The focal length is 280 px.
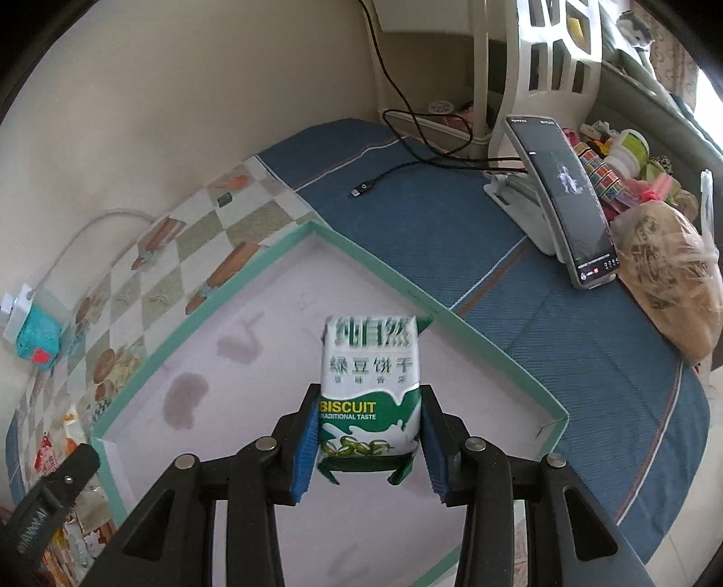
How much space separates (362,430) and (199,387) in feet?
0.499

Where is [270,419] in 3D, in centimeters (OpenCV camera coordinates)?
(-6.2, 6.6, 16.4)

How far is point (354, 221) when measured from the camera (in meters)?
0.244

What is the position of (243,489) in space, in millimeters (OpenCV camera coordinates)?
(-31, 44, 56)

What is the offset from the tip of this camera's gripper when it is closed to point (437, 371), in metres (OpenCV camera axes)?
(0.043, -0.003, 0.037)

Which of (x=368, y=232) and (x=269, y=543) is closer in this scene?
(x=269, y=543)

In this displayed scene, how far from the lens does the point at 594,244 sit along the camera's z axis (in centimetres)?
16.9

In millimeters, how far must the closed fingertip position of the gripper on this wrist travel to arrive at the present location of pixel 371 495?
65

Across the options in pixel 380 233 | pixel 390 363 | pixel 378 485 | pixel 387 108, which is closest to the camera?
pixel 390 363

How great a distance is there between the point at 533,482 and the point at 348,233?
0.742ft

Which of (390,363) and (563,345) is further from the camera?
(563,345)

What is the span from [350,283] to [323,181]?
0.154 meters

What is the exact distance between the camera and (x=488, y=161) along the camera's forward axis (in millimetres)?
254

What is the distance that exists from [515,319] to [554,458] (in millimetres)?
134

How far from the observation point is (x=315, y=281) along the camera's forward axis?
0.213m

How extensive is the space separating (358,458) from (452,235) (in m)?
0.195

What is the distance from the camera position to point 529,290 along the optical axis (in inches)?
7.44

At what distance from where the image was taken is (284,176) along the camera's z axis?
0.996 feet

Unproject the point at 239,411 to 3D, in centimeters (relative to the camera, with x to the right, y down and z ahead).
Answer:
(-8.7, 6.4, 16.9)

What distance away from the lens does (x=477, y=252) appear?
211 mm

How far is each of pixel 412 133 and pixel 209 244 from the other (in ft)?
1.001

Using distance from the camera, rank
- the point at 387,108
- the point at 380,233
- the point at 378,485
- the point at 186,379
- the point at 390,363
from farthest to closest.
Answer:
the point at 387,108 → the point at 380,233 → the point at 186,379 → the point at 378,485 → the point at 390,363

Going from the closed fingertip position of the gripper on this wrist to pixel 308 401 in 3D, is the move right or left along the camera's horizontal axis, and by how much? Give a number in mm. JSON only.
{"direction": "left", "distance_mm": 23}

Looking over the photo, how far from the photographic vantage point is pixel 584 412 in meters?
0.138

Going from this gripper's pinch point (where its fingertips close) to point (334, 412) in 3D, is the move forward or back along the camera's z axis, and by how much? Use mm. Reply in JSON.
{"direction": "back", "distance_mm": 29}

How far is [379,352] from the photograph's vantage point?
0.108 m

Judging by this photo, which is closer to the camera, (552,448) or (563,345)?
(552,448)
